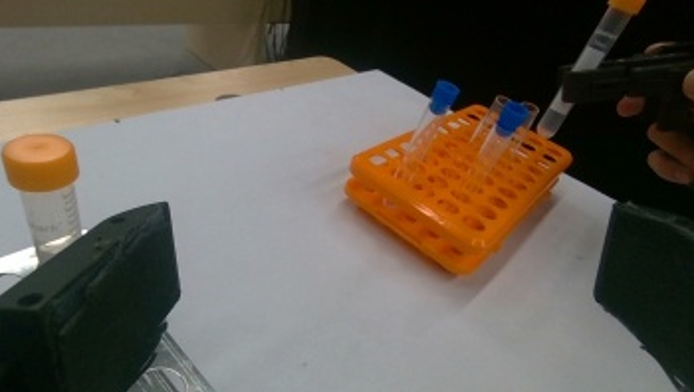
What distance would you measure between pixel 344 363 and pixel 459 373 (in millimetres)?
73

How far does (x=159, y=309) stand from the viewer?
82 mm

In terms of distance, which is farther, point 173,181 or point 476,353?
point 173,181

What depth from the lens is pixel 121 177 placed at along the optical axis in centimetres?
32.8

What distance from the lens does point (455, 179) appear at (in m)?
0.362

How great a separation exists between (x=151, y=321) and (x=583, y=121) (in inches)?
44.02

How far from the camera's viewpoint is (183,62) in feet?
6.727

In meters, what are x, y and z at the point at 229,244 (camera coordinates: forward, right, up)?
(0.302, -0.083, -0.034)

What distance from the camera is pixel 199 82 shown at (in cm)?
53.5

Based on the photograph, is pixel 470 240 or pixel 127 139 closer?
pixel 470 240

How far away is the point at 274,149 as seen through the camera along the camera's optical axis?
415mm

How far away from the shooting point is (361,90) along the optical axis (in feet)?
1.911

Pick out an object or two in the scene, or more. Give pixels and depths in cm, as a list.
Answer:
- orange-capped tube (42, 191): 14.0 cm

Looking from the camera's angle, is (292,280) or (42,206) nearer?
(42,206)

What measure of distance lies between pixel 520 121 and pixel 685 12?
83.3cm

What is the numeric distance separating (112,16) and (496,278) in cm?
155.8

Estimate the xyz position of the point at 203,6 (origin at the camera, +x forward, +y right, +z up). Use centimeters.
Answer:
(162.9, -54.1, 71.2)

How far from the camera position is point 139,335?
7.5cm
